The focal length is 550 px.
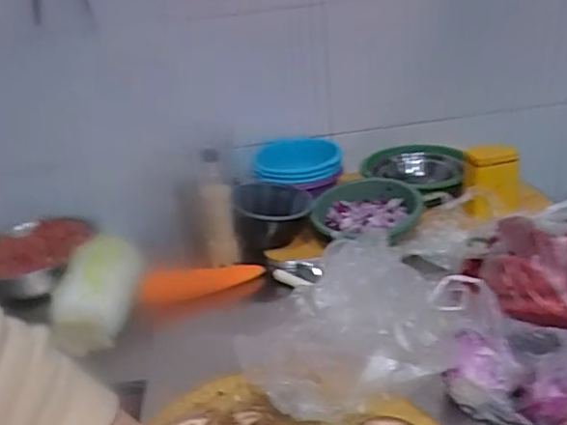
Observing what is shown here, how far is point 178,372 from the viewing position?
725mm

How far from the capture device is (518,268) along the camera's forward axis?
27.86 inches

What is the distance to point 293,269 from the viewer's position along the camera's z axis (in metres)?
0.974

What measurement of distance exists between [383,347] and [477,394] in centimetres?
18.5

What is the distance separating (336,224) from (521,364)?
0.475 meters

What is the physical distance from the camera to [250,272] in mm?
996

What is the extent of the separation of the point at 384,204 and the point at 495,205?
0.696 feet

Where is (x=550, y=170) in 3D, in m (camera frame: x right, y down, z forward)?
(0.749, -0.118, 1.575)

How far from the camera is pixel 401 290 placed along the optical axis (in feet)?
2.037

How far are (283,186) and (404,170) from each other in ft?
0.941

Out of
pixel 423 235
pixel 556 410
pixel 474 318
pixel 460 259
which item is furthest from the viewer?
pixel 423 235

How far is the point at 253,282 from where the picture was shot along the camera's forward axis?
99.7 cm

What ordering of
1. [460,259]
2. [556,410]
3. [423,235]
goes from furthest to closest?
[423,235] → [460,259] → [556,410]

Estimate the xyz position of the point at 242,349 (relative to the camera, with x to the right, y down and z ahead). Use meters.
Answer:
(-0.051, 0.170, 0.688)

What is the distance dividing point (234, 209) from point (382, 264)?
1.405ft

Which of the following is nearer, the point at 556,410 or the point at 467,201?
the point at 556,410

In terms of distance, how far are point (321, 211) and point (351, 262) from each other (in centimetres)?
41.4

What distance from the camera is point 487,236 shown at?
2.654 ft

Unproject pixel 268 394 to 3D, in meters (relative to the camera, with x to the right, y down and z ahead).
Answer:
(-0.018, 0.205, 0.623)

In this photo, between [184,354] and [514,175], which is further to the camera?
[514,175]

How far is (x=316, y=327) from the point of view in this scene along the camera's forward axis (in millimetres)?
660

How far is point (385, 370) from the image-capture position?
577mm

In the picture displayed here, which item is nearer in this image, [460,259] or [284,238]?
[460,259]
